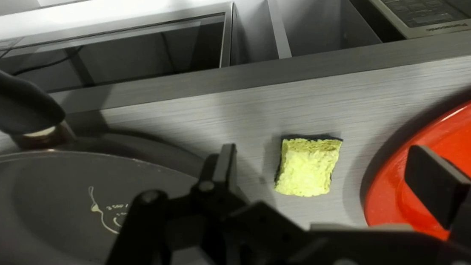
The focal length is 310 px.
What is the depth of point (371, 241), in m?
0.09
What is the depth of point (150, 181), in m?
0.30
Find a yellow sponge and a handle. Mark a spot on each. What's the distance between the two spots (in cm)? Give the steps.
Yellow sponge: pixel (310, 156), depth ~ 27.2 cm
Handle: pixel (24, 112), depth ~ 18.8 cm
Offset in the image plane ~ 18.9 cm
Depth offset = 27.2 - 18.8 = 8.4 cm
Distance = sqrt(offset in the image plane**2 + depth offset**2) = sqrt(18.9**2 + 8.4**2) = 20.7 cm
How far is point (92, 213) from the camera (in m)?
0.34
